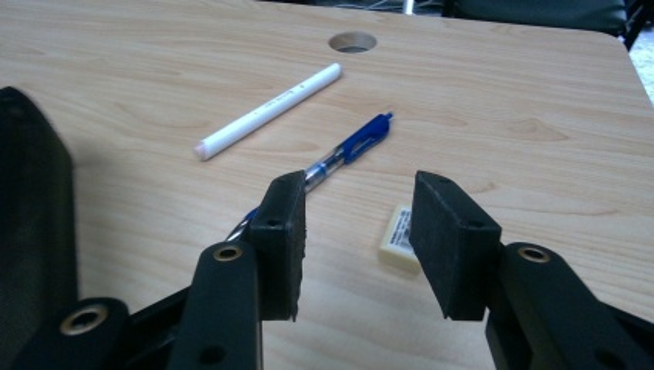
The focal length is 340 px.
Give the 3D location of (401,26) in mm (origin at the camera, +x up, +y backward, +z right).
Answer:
(171, -363, 82)

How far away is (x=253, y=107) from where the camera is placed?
0.274m

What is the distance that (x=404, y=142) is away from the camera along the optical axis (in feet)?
0.773

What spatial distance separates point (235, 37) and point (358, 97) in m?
0.180

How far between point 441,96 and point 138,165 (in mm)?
236

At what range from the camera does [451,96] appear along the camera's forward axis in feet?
0.890

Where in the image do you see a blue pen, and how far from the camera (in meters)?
(347, 151), 0.219 meters

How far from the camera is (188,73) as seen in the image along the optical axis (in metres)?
0.319

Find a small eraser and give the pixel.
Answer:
(398, 236)

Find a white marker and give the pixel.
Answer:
(269,110)

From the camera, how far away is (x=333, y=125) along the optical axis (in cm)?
25.3

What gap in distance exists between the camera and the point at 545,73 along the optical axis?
0.943 feet

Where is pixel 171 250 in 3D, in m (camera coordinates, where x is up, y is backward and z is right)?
(-0.037, -0.185, -0.085)

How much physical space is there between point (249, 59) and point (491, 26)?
0.843 ft

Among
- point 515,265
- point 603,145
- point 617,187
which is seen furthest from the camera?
point 603,145

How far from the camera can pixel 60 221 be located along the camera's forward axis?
0.153 metres

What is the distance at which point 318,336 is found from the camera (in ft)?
0.494

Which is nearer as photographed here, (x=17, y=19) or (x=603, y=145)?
(x=603, y=145)

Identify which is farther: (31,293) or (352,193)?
(352,193)

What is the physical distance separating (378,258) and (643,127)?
0.720 ft
